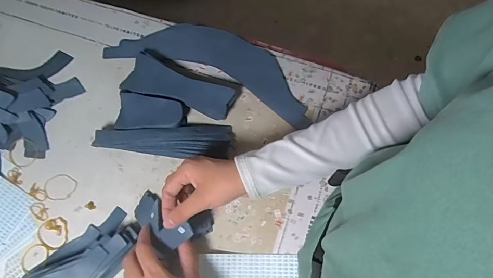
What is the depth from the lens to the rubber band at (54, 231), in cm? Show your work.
Opposite edges: (53, 218), (53, 249)
Real size across the view ≈ 4.2 cm
Size in pixels = 249 − 218 = 31 px
Focal length ≈ 360 px
Distance = focal length × real size ÷ size in pixels = 360 × 4.2 ÷ 31 = 48.8 cm
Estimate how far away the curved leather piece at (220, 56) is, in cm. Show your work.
Opposite edges: (105, 48), (309, 124)
Real size across the view ≈ 32.5 cm
Size in pixels = √((309 − 105)² + (124 − 48)²) = 218 px
Distance = focal length × real size ÷ size in pixels = 360 × 32.5 ÷ 218 = 53.7 cm
